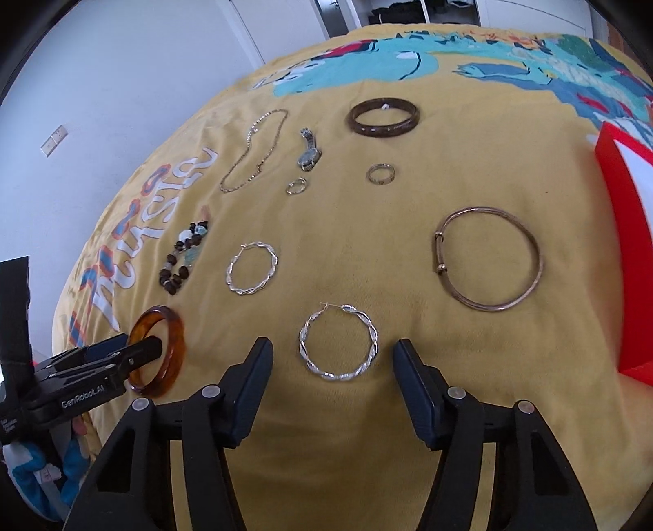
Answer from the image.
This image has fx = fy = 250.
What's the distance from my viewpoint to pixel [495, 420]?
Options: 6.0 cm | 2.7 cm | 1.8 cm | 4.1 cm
6.0 cm
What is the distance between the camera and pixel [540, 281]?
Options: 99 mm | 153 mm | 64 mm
99 mm
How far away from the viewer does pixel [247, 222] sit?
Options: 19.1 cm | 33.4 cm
19.1 cm
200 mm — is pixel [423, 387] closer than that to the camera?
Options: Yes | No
Yes
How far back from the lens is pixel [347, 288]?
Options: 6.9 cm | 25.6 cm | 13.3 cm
13.3 cm
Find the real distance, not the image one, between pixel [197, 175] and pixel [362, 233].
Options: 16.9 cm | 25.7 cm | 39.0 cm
25.7 cm
